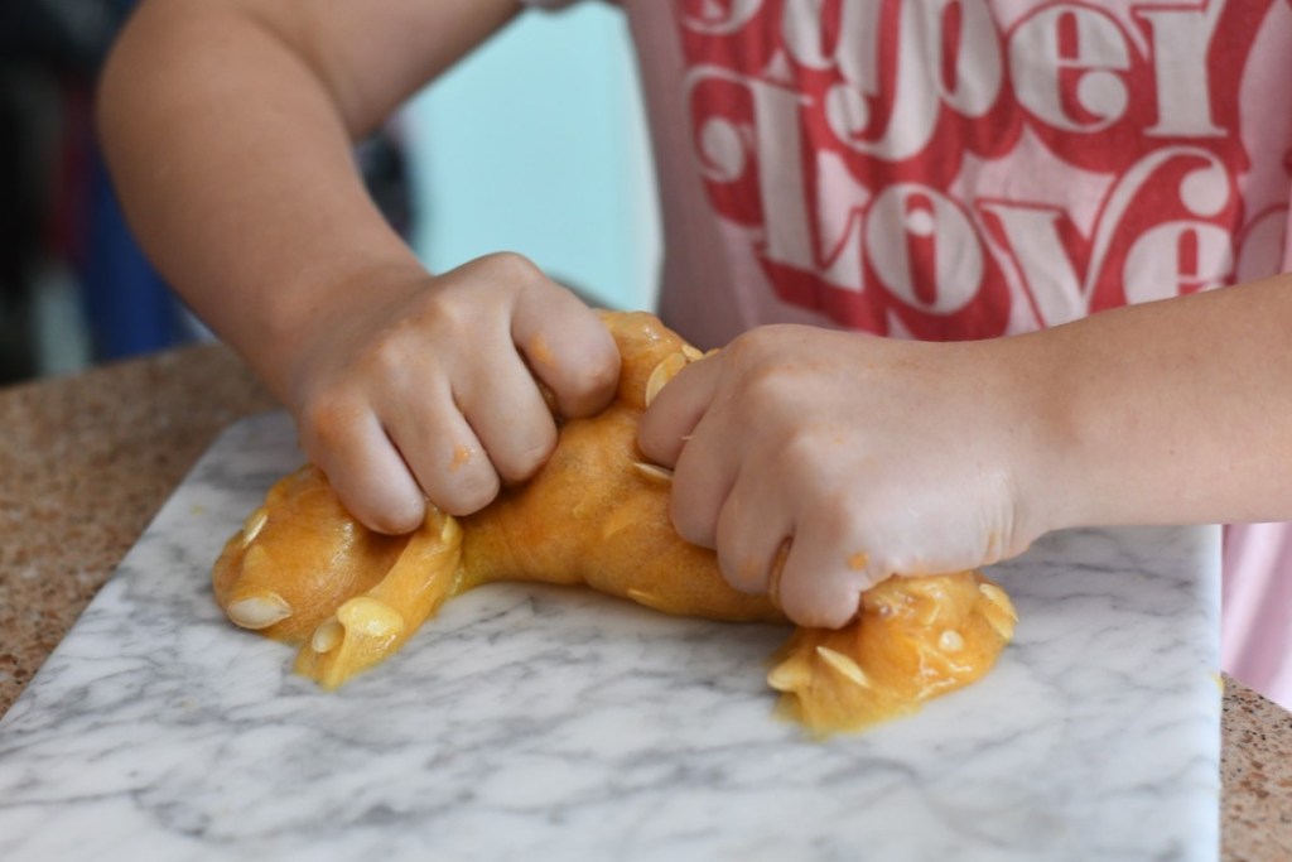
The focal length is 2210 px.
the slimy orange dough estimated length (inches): 6.9
